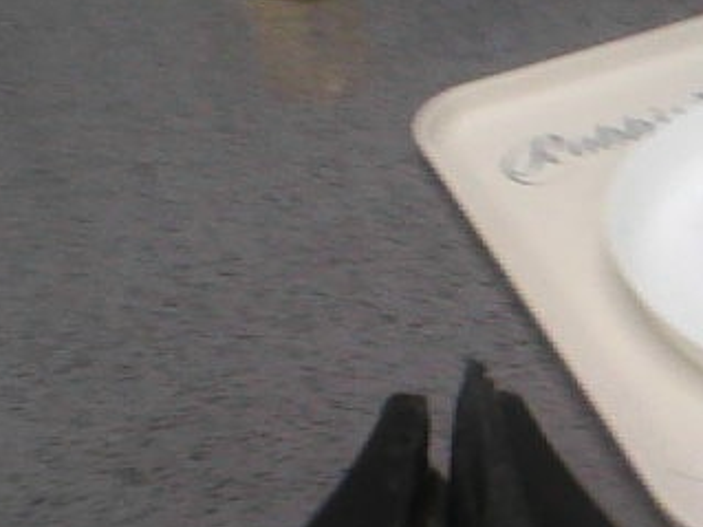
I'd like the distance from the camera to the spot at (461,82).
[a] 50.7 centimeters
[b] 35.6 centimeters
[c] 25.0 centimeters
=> a
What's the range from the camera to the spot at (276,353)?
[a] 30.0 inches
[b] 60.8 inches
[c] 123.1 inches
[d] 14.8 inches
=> d
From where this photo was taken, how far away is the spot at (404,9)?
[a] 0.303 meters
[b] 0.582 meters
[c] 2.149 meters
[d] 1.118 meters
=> b
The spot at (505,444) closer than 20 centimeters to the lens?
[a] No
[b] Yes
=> b
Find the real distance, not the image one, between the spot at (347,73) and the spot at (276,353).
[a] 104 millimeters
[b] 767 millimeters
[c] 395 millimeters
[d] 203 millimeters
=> d
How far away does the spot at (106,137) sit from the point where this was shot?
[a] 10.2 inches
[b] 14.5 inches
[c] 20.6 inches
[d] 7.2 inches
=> c
